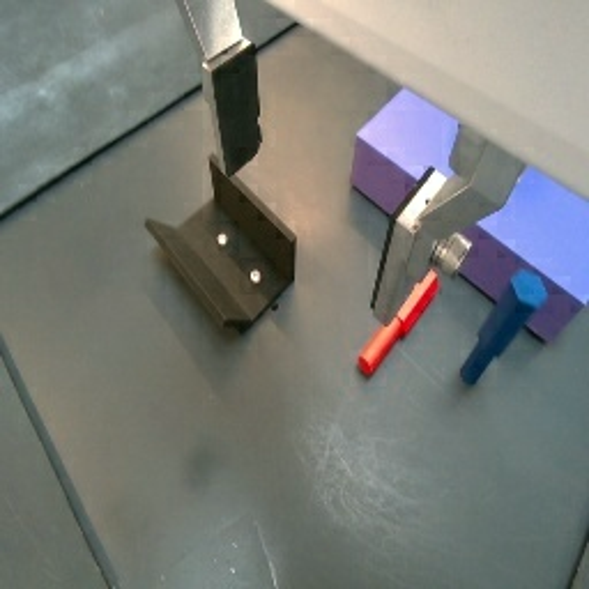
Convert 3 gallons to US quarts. 12 US quarts
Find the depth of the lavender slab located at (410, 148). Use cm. 36.3 cm
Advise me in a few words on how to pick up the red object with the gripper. Grip across its narrow width.
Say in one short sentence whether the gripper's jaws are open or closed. The gripper's jaws are open.
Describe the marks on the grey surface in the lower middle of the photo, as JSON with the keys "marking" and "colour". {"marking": "scratches and scuffs", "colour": "whitish"}
